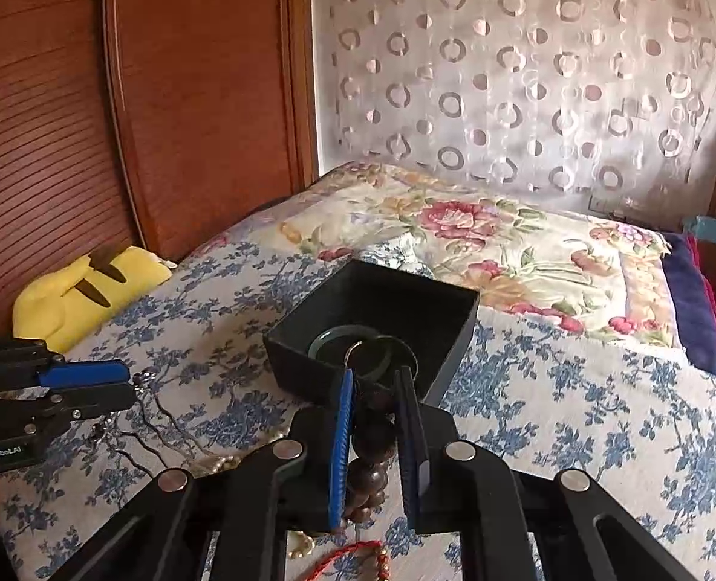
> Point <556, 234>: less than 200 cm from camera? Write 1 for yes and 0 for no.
1
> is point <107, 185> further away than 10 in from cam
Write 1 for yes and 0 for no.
1
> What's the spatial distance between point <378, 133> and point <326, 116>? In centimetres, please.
About 38.4 cm, straight-line.
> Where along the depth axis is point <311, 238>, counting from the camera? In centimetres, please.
105.6 cm from the camera.
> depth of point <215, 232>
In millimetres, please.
Estimated at 1156 mm.
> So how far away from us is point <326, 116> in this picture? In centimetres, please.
I'd estimate 224.8 cm.
